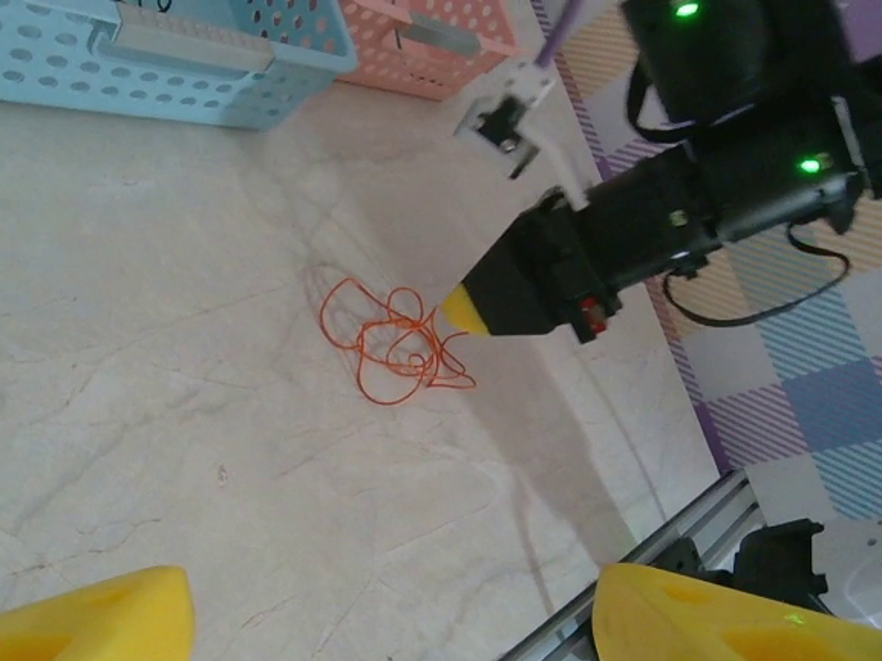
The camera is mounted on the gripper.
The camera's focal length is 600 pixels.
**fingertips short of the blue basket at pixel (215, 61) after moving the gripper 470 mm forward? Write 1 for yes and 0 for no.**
0

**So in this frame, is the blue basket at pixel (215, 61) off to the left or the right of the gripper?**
left

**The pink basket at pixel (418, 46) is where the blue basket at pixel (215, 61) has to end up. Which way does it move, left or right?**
right

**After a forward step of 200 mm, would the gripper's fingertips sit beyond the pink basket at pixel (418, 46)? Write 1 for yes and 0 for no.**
0

